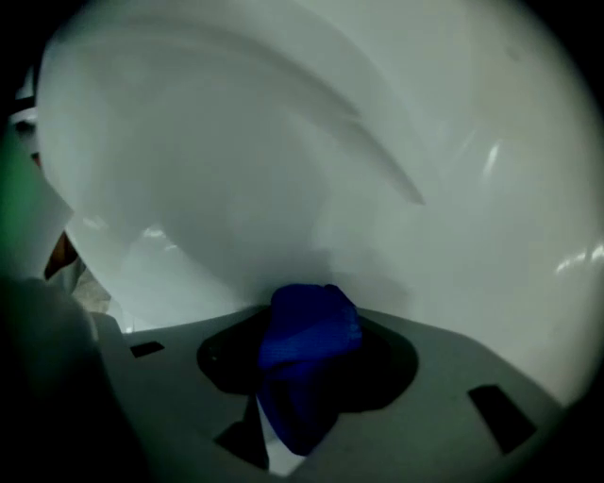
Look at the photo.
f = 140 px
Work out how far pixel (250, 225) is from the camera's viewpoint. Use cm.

~7.4 centimeters

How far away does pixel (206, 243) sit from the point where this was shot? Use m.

~0.070 meters

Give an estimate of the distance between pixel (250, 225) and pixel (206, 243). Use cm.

~2.8 centimeters

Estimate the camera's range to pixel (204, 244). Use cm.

~7.0 centimeters

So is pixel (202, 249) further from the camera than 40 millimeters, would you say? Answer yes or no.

yes

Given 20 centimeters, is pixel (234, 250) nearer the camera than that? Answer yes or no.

yes

